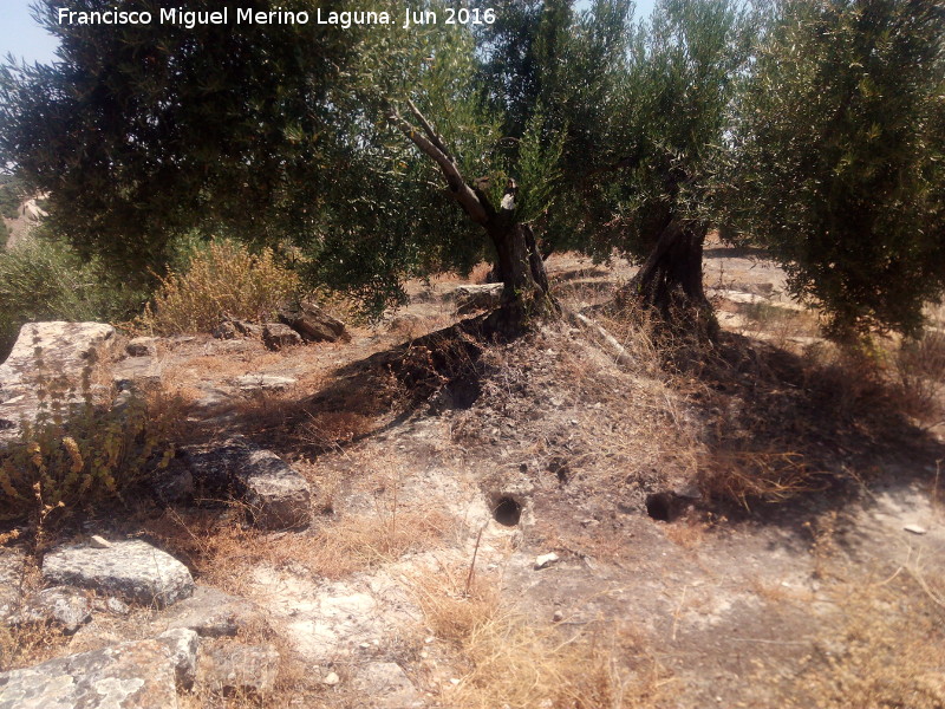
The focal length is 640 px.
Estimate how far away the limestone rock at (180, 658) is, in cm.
315.4
